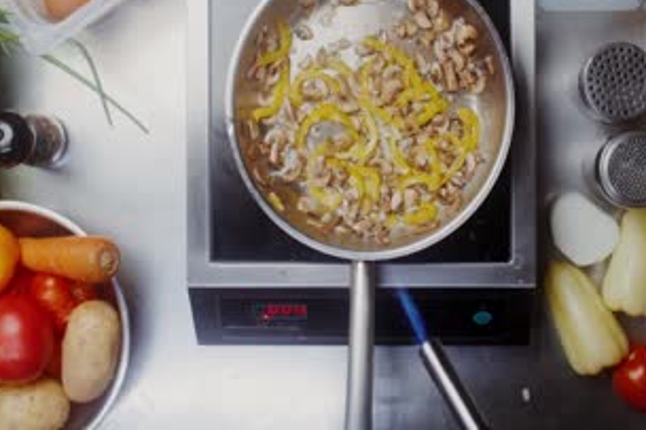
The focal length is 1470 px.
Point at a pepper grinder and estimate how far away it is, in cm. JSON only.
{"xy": [24, 140], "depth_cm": 132.9}
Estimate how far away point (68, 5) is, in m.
1.348
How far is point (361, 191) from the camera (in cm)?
131.6
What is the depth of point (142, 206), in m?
1.407
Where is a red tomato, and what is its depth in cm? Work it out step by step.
Location: (13, 339)
Edge pixels: (7, 380), (20, 295)
Span in pixels = sqrt((20 - 7)^2 + (380 - 295)^2) = 86 px
Physical span: about 7.5 cm
Distance from the camera = focal length * physical span / span in pixels = 1470 * 7.5 / 86 = 128.2 cm
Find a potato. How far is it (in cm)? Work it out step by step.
Location: (90, 350)
Edge pixels: (81, 401), (98, 301)
Span in pixels = sqrt((98 - 81)^2 + (401 - 301)^2) = 101 px
Physical span: about 9.0 cm
Distance from the camera = focal length * physical span / span in pixels = 1470 * 9.0 / 101 = 131.0 cm
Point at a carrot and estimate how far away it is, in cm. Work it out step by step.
Location: (73, 257)
Edge pixels: (22, 251), (119, 261)
Span in pixels = sqrt((119 - 22)^2 + (261 - 251)^2) = 98 px
Physical span: about 8.7 cm
Distance from the camera = focal length * physical span / span in pixels = 1470 * 8.7 / 98 = 130.5 cm
